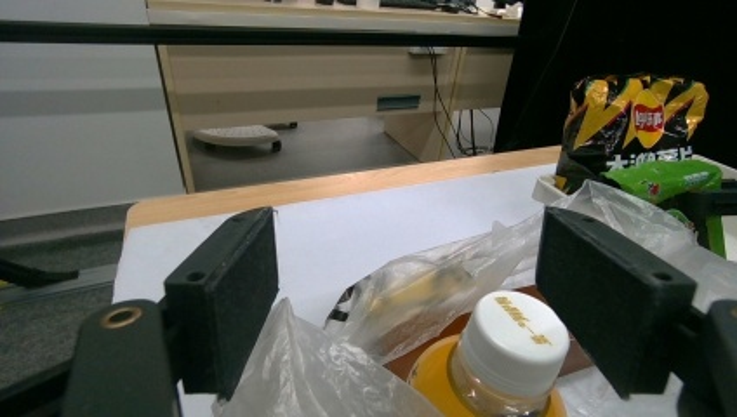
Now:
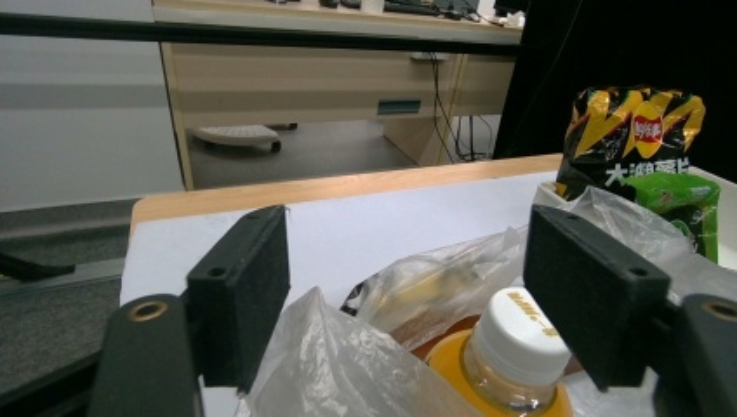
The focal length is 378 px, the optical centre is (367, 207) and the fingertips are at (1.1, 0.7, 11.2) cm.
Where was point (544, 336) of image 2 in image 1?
[534, 344]
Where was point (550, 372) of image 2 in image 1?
[541, 382]
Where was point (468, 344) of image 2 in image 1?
[455, 352]
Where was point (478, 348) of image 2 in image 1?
[465, 357]
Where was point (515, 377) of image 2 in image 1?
[504, 389]
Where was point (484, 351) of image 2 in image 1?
[470, 361]
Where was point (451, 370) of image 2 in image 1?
[438, 379]
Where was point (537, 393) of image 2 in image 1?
[529, 404]
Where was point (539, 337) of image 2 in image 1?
[528, 346]
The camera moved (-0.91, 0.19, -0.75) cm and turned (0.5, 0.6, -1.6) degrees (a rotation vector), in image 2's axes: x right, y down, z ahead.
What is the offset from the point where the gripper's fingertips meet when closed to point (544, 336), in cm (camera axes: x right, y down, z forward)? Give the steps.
In image 1: (534, 344)
Lens distortion: small
Without the rotation = (534, 344) rotated by (-0.5, -0.6, 1.6) degrees = (526, 352)
Parallax in x = 526 - 544 = -18 px
Pixels from centre = 526 - 367 = 159 px
Depth = (focal length * move right - pixels from centre * move ahead) / parallax = (378 * (-0.91) - 159 * (-0.75)) / (-18) = (-343.98 - (-119.25)) / (-18) = -224.73 / (-18) = 12.5 cm
Right of the camera = (x - centre x) * depth / focal length = (544 - 367) * 12.5 / 378 = 5.9 cm
Down from the camera = (y - centre y) * depth / focal length = (336 - 207) * 12.5 / 378 = 4.3 cm
Offset = (right, down, depth) - fingertips = (5.9, 4.3, 12.5) - (1.1, 0.7, 11.2) = (4.8, 3.6, 1.3) cm
Would closing now pinch that exact spot? no
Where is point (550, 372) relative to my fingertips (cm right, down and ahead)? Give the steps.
In image 1: (541, 382)
Lens distortion: small
Without the rotation = (541, 382) rotated by (-0.5, -0.6, 1.6) degrees = (532, 390)
Parallax in x = 532 - 550 = -18 px
Pixels from centre = 532 - 367 = 165 px
Depth = (focal length * move right - pixels from centre * move ahead) / parallax = (378 * (-0.91) - 165 * (-0.75)) / (-18) = (-343.98 - (-123.75)) / (-18) = -220.23 / (-18) = 12.2 cm
Right of the camera = (x - centre x) * depth / focal length = (550 - 367) * 12.2 / 378 = 5.9 cm
Down from the camera = (y - centre y) * depth / focal length = (372 - 207) * 12.2 / 378 = 5.3 cm
Offset = (right, down, depth) - fingertips = (5.9, 5.3, 12.2) - (1.1, 0.7, 11.2) = (4.8, 4.6, 1.0) cm
Would closing now pinch that exact spot? no
